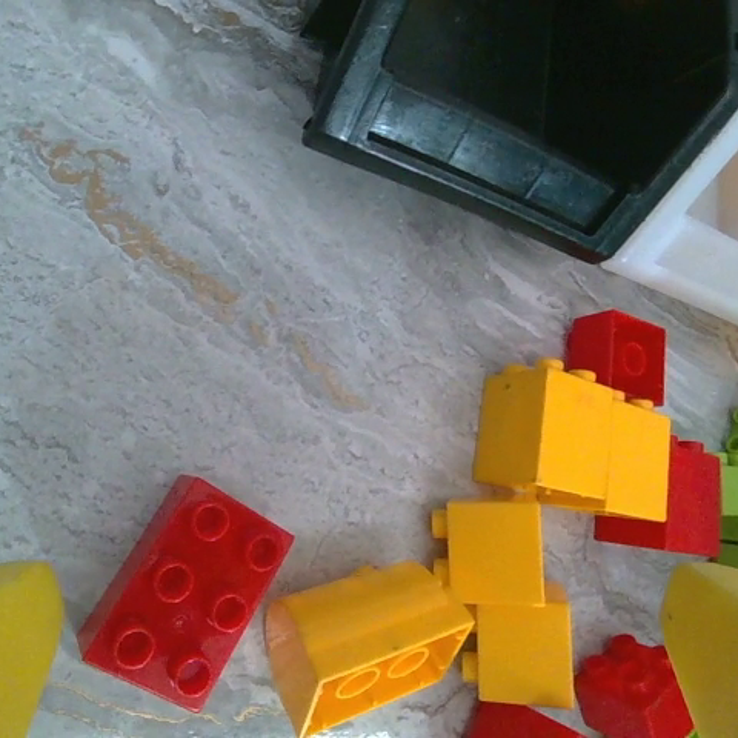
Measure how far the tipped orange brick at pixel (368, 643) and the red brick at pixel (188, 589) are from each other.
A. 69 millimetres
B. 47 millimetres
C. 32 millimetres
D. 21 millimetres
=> B
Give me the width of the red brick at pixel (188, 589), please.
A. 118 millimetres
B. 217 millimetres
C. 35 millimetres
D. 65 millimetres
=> C
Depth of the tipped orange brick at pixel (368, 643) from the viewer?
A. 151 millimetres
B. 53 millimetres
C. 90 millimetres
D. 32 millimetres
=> A
